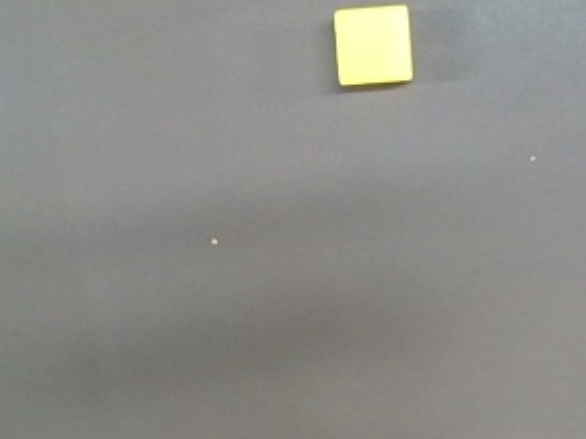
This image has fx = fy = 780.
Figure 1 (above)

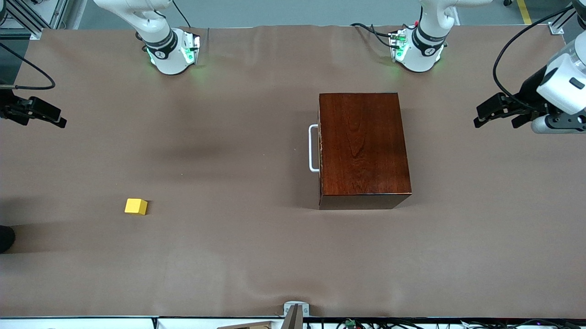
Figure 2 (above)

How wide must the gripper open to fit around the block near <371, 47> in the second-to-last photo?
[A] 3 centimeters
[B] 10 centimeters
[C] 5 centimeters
[C] 5 centimeters
